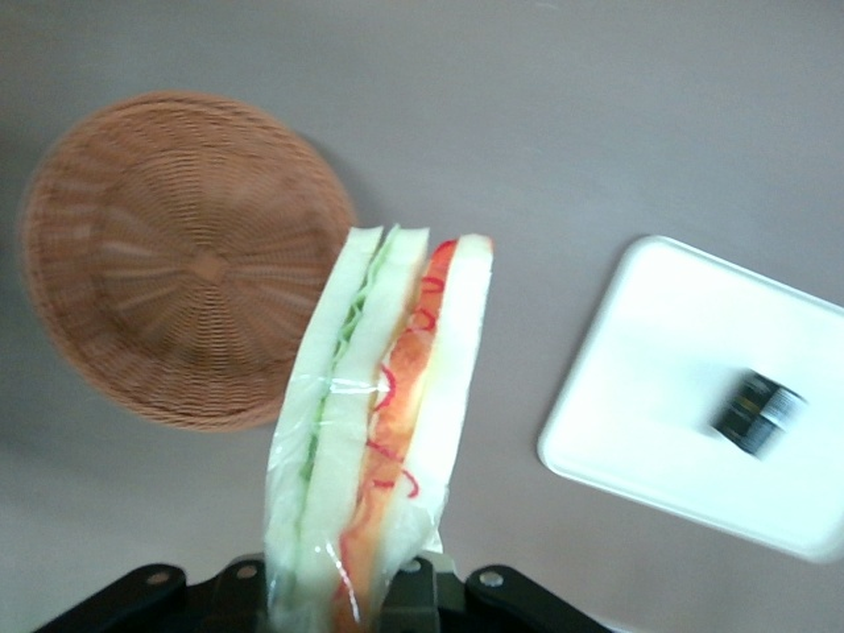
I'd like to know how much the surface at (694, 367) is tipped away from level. About 0°.
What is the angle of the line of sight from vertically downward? About 13°.
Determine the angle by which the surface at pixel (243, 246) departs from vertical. About 89°.
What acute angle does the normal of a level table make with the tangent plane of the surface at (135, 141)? About 27°.
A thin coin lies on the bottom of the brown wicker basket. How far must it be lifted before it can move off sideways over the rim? About 1.7 inches.
